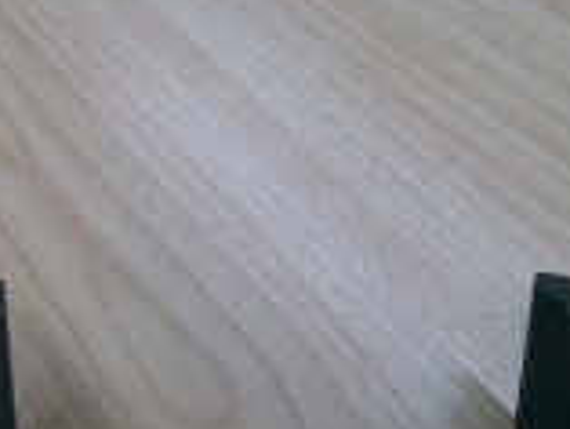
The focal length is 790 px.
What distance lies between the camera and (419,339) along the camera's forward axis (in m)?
0.12

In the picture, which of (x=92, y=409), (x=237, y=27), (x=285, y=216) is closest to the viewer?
(x=92, y=409)

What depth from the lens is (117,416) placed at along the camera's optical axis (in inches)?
4.10

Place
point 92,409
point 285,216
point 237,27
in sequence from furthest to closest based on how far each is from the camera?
point 237,27 → point 285,216 → point 92,409

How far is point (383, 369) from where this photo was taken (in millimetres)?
112

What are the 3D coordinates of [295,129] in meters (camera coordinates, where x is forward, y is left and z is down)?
(0.135, -0.002, -0.014)

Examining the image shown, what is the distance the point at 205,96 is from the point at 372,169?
0.102ft

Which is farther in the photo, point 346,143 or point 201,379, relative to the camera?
point 346,143

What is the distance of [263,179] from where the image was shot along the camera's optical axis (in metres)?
0.13

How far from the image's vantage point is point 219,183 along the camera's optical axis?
0.13 metres

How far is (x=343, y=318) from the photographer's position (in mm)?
116

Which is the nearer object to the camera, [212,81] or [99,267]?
[99,267]

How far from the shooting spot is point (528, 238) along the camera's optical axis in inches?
4.97

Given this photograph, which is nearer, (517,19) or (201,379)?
(201,379)

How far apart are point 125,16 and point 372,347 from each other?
0.08 m

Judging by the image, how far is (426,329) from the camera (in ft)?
0.38

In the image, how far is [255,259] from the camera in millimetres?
120

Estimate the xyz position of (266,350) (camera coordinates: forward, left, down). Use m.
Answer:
(0.112, 0.003, 0.019)

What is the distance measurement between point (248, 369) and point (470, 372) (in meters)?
0.03

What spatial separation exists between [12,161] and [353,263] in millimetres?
57

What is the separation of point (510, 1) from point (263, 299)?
8.0 centimetres

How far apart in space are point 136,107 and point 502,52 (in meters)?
0.07

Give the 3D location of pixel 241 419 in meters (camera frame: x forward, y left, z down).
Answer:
(0.106, 0.006, 0.028)
